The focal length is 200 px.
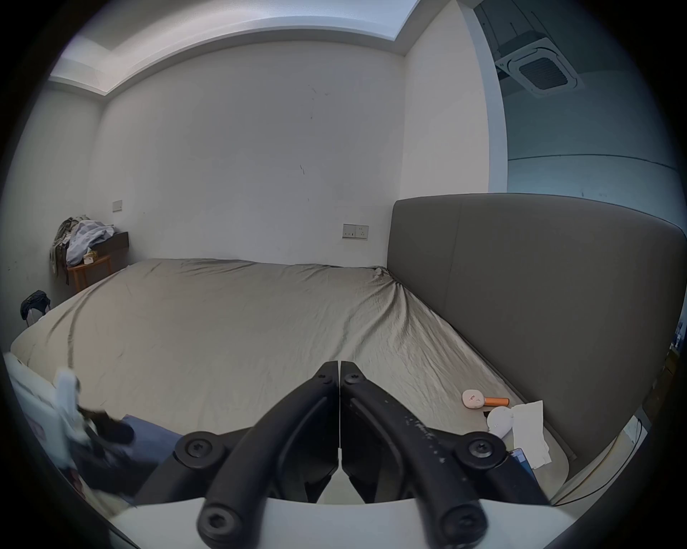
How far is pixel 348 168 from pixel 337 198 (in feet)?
0.72

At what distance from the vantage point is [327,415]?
7.5 cm

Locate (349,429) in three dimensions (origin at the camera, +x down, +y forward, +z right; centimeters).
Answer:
(7.3, 7.9, 0.3)

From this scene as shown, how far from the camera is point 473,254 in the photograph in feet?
1.85

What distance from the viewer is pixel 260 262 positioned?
1.34 metres

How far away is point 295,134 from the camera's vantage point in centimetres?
111.9

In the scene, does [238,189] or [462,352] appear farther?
[238,189]

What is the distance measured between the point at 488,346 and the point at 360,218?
3.630 ft

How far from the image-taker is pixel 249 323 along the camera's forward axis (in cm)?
62.0

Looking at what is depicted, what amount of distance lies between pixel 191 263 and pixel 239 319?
35.51 inches

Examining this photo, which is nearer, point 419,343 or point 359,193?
point 419,343

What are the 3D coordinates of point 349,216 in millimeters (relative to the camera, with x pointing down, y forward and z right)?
(-397, 1339, 38)

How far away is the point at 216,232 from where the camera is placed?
1233 mm

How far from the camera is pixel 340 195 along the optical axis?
1.29m

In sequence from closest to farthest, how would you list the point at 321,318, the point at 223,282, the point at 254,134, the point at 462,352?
the point at 462,352, the point at 321,318, the point at 223,282, the point at 254,134

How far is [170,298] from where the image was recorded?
26.37 inches

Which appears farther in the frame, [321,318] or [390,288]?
[390,288]

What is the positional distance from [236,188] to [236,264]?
0.52 metres

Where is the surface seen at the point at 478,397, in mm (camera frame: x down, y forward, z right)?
(281, 343, 309)

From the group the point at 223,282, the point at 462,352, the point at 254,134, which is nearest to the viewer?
the point at 462,352

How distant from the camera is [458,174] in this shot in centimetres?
70.7

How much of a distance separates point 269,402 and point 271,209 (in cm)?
119.0

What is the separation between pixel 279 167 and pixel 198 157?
2.135 ft
